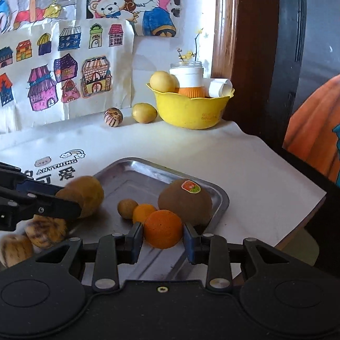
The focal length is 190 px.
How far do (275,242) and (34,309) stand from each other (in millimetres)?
268

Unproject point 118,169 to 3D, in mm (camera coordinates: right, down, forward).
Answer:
(-87, -1, 327)

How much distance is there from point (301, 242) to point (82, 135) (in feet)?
2.353

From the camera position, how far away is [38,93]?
36.9 centimetres

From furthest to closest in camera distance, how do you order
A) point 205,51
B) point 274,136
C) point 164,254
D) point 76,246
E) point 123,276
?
point 274,136 → point 205,51 → point 164,254 → point 123,276 → point 76,246

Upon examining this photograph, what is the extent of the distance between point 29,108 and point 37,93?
4.3 centimetres

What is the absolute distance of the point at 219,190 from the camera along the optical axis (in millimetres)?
268

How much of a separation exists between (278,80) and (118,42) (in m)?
0.521

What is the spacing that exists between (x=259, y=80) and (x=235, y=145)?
0.992ft

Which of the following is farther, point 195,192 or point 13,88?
point 13,88

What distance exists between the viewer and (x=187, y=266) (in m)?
0.174

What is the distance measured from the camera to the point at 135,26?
402 millimetres

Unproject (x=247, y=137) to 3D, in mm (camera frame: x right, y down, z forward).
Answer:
(197, -82, 462)

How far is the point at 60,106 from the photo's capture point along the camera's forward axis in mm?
412

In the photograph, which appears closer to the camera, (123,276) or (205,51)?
(123,276)

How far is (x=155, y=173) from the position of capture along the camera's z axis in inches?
12.52

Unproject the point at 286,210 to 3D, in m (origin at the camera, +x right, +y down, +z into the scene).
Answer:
(0.187, 0.063, 0.269)

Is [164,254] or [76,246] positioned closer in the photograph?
[76,246]

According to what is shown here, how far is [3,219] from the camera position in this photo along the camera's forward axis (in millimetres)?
89

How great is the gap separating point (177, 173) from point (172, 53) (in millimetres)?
393

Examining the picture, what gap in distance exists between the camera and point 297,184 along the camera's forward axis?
325 millimetres

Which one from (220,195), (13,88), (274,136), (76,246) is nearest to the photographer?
(76,246)

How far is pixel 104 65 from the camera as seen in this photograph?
423mm
